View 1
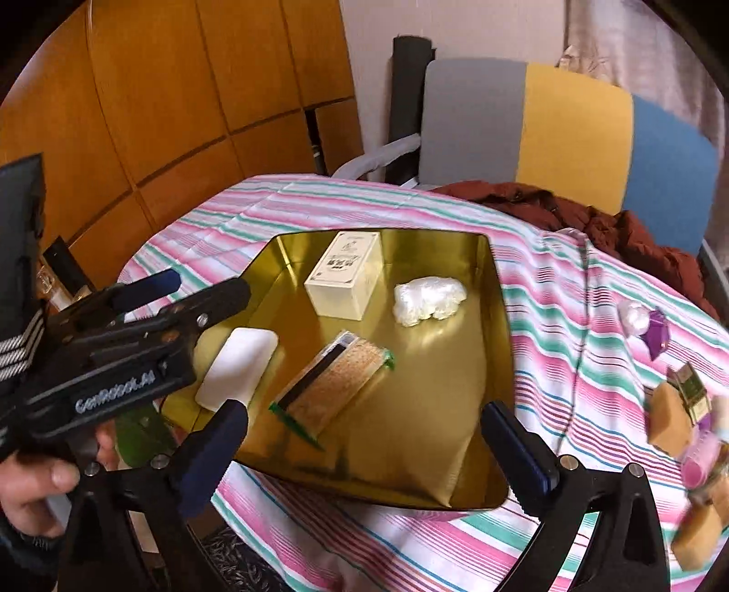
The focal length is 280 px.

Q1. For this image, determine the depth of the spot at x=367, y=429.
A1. Approximately 21.7 centimeters

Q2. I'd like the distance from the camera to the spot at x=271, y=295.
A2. Approximately 34.4 centimeters

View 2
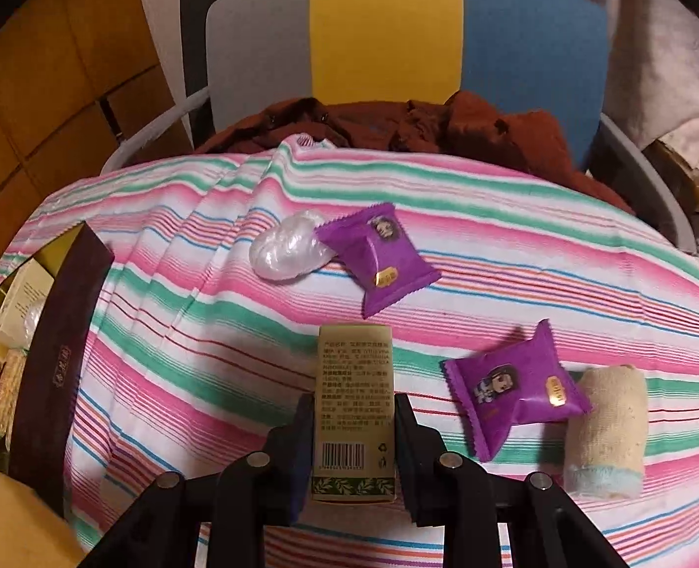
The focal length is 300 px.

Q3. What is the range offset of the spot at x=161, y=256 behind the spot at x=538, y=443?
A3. Approximately 10.5 centimeters

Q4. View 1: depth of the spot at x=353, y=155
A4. Approximately 130.5 centimeters

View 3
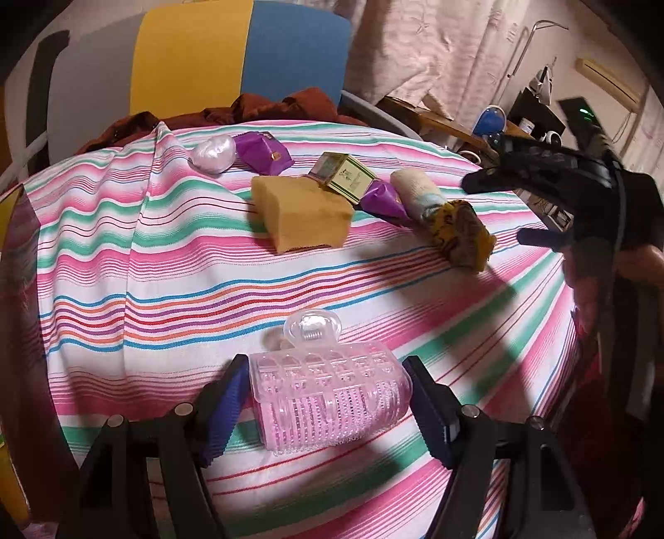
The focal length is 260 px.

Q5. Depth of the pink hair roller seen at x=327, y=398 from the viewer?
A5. Approximately 9.1 centimeters

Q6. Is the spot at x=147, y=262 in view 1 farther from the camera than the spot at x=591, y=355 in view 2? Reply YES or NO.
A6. YES

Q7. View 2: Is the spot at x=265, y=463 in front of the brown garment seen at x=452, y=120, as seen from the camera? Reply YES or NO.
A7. YES

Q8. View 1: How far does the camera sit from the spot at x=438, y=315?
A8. Approximately 26.8 centimeters

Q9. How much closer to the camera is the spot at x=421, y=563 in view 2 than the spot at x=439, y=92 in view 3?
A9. 83.9 centimeters

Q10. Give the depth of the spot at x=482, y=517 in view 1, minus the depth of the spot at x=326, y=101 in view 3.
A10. -22.5 centimeters

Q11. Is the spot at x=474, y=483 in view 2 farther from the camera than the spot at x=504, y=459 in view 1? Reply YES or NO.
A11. NO

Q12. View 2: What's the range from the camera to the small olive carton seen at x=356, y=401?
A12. Approximately 10.1 centimeters

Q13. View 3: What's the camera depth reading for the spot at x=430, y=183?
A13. Approximately 24.1 centimeters

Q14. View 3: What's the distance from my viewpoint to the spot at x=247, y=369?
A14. Approximately 10.6 centimeters

